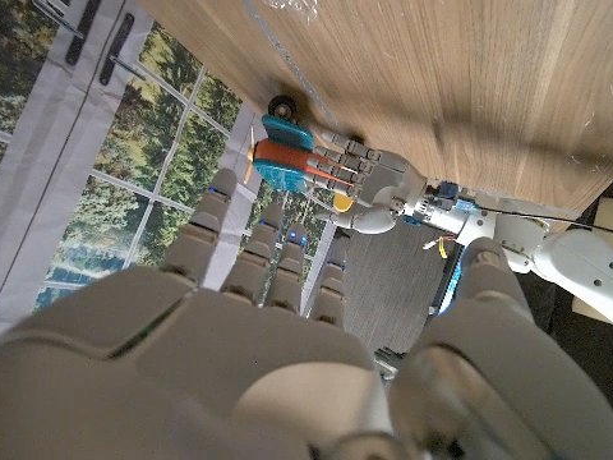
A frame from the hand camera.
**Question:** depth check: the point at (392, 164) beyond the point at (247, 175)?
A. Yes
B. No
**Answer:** B

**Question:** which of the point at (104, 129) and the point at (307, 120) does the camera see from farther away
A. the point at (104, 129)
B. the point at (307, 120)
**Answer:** B

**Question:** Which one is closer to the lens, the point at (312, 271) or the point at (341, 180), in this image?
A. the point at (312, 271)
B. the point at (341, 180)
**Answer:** B

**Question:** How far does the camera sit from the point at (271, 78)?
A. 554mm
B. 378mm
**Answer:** A

